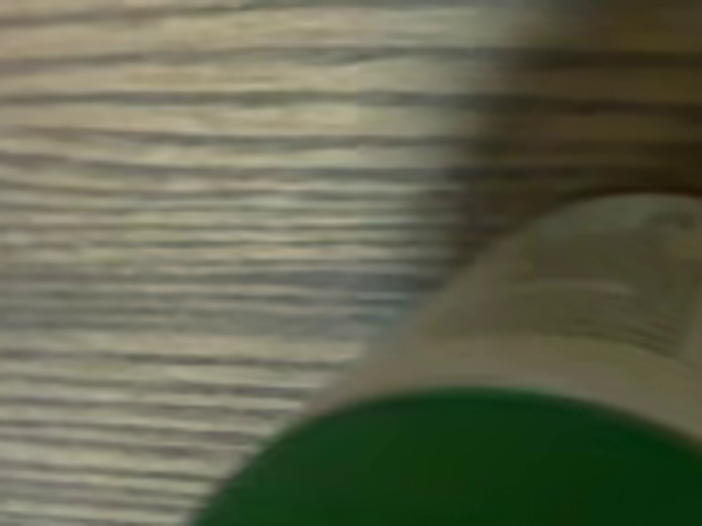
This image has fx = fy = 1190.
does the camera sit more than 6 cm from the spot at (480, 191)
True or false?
True
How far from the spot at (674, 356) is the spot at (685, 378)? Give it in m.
0.003
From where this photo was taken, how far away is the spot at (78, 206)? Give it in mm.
183
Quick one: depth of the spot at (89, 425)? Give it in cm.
19.5
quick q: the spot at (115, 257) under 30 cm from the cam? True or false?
True
